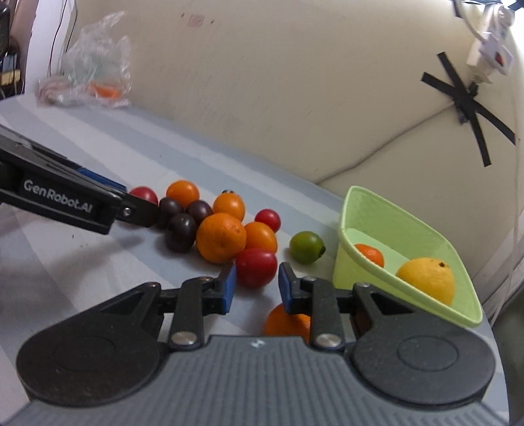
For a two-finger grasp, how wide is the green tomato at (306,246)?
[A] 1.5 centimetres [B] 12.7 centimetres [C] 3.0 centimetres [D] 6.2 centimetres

C

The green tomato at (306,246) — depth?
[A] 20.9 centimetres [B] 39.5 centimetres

A

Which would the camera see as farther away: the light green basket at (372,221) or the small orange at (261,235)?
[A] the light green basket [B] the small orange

A

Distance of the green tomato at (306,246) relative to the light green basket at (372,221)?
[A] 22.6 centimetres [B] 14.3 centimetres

B

